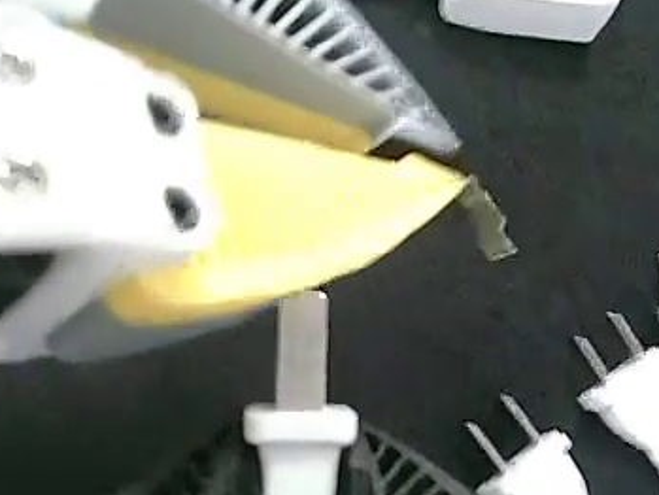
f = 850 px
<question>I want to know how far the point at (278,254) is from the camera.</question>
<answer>approximately 11.3 centimeters</answer>
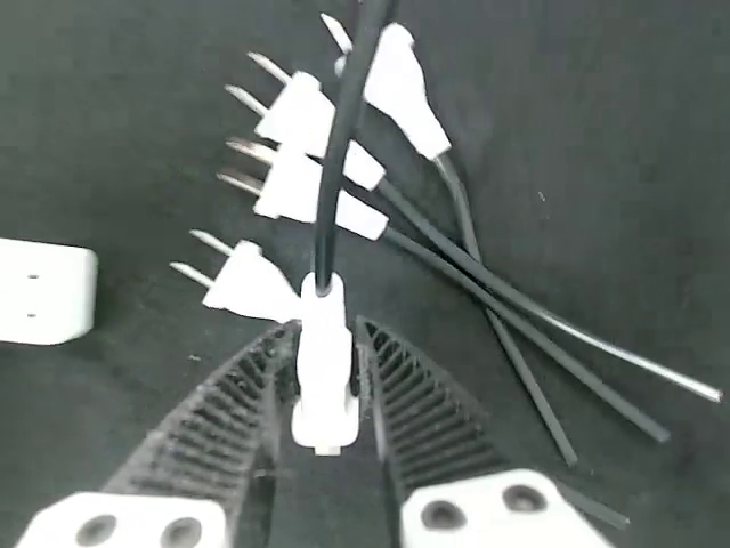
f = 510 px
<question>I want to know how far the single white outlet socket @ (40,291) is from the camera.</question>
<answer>approximately 16.2 centimeters</answer>
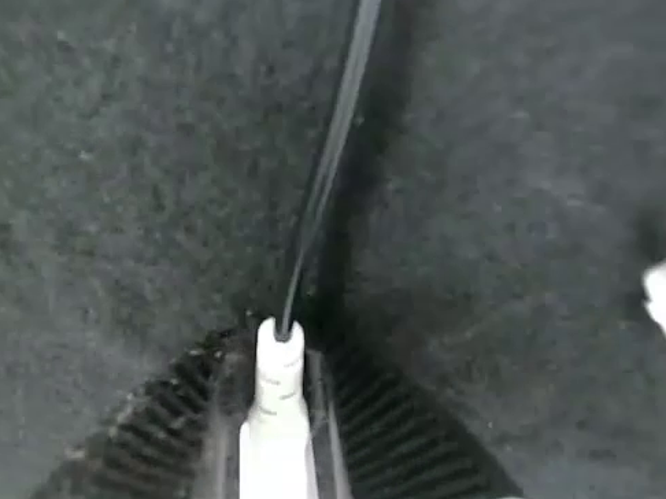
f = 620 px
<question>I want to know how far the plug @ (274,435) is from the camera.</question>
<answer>approximately 11.8 centimeters</answer>
